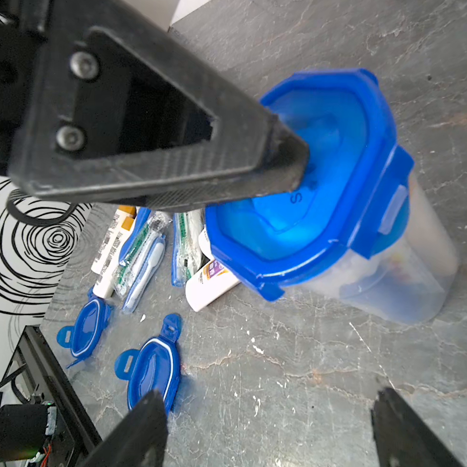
Q: What is the full left/right, up/down, forward/back move of the jaws toward the blue lid seen at column 280, row 237, in centimeters?
A: right by 0.3cm; up by 3.3cm; forward by 3.7cm
